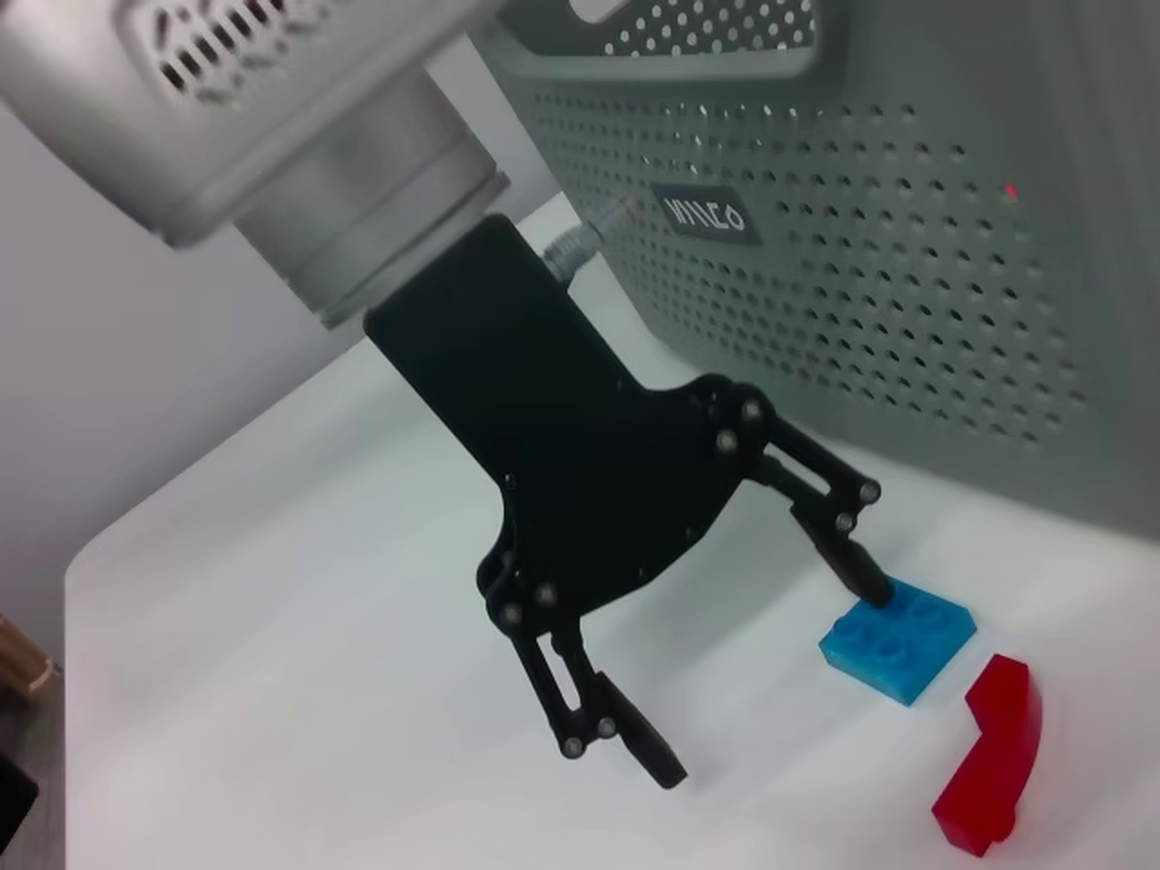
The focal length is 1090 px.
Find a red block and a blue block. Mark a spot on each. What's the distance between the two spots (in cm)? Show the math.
Red block: pixel (988, 753), depth ≈ 26.8 cm
Blue block: pixel (898, 633), depth ≈ 31.2 cm
Difference across the image ≈ 2.3 cm
Depth difference = 31.2 - 26.8 = 4.4 cm
Straight-line distance = √(difference across the image² + depth difference²) = √(2.3² + 4.4²) = 5.0 cm
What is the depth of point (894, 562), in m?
0.34
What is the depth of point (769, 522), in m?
0.39
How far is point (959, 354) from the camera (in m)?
0.30
